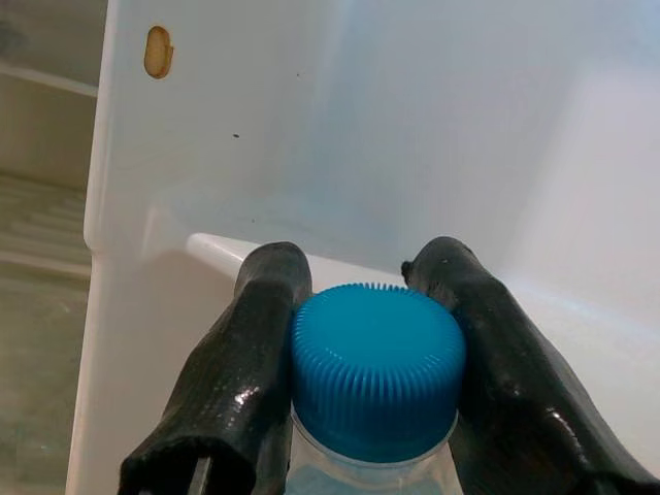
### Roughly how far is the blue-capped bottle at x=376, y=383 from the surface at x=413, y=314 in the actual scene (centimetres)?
1.6 cm

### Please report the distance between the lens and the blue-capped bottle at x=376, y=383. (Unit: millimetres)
59 mm

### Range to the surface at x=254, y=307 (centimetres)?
6.7 cm

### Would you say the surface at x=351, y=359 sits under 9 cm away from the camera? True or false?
true

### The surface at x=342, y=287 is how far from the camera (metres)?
0.077 m

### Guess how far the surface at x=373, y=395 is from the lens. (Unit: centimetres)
5.9 cm

